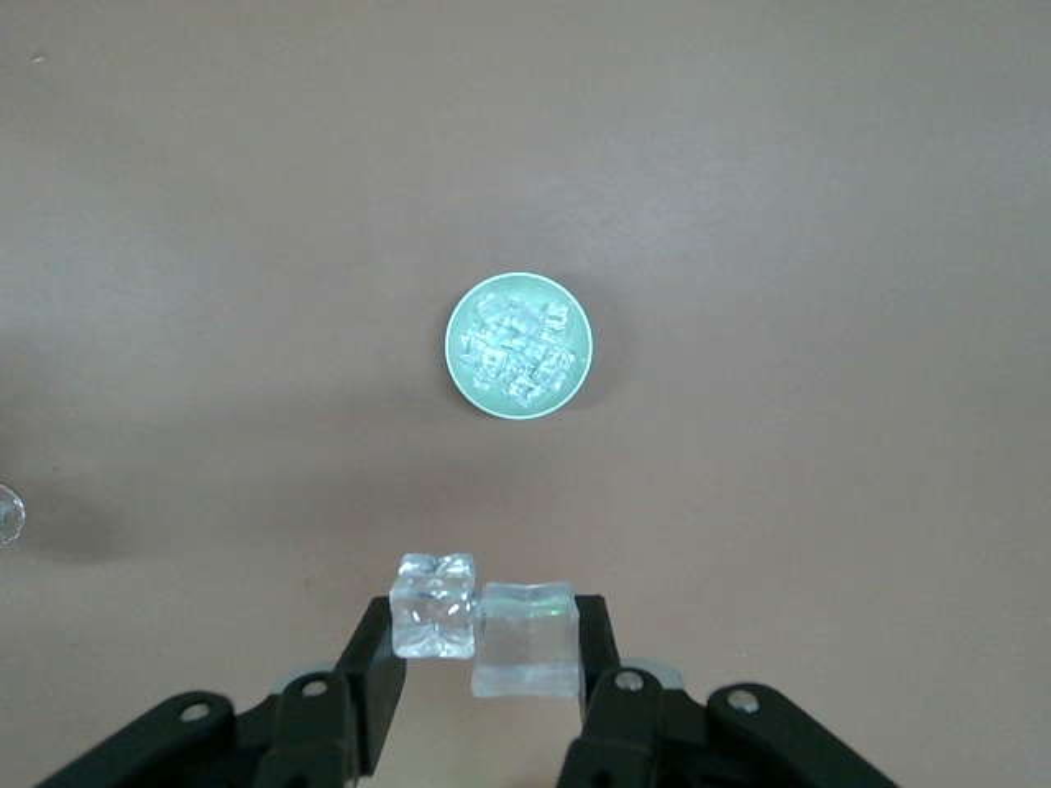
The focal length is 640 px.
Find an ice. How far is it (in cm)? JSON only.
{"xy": [432, 591], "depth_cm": 14.9}
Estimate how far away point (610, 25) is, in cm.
57.8
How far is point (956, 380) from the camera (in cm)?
62.7
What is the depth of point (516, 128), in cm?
59.4
